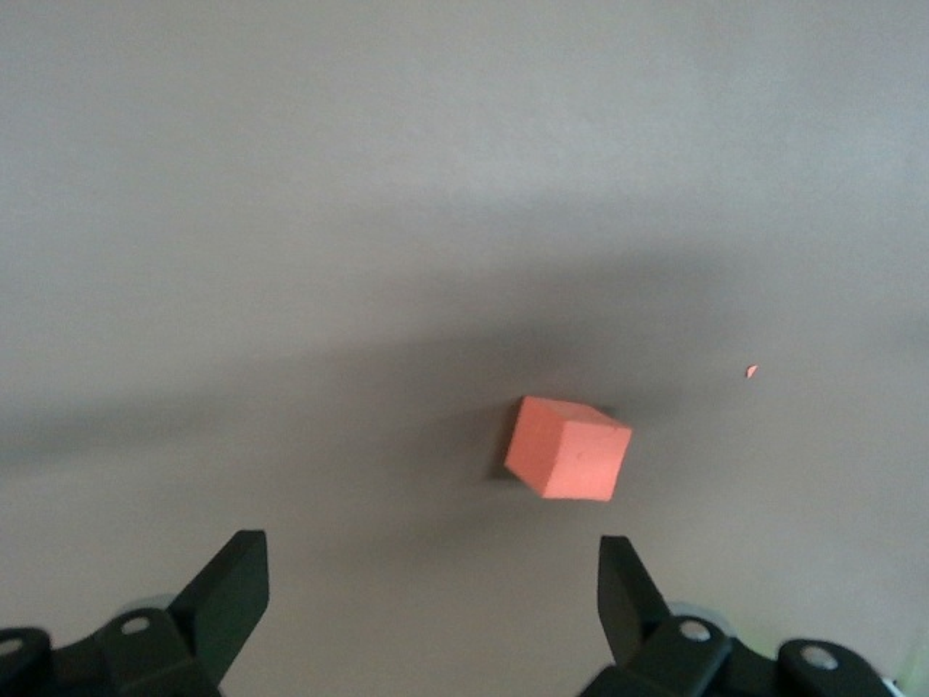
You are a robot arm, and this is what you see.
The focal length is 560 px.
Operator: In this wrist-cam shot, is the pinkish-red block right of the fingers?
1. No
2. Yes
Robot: 2
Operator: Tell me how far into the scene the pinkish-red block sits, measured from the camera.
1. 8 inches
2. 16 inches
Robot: 2
